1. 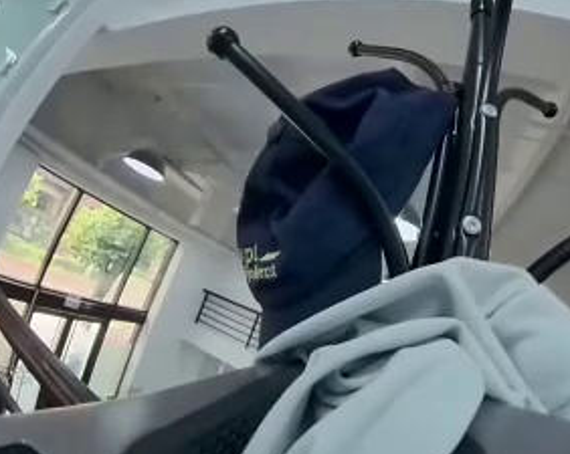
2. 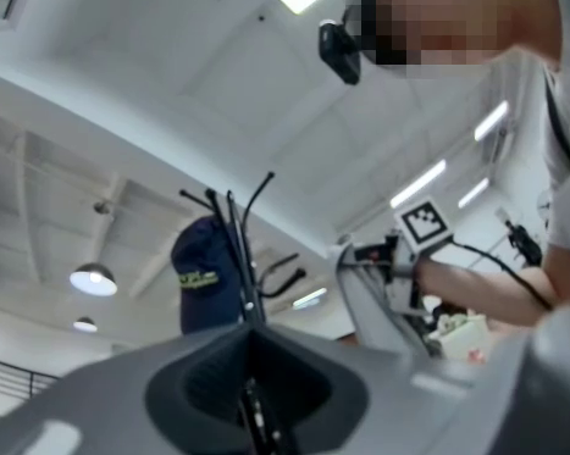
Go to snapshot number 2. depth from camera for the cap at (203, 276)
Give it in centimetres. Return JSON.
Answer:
{"answer_cm": 29.2}
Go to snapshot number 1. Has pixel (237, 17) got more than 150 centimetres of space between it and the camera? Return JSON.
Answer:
{"answer": false}
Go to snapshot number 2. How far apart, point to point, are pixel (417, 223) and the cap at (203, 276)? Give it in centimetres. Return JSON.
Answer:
{"answer_cm": 34.4}
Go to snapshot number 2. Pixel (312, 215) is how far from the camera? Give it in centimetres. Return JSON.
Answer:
{"answer_cm": 310.1}
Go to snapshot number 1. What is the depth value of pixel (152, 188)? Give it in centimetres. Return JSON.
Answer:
{"answer_cm": 446.3}
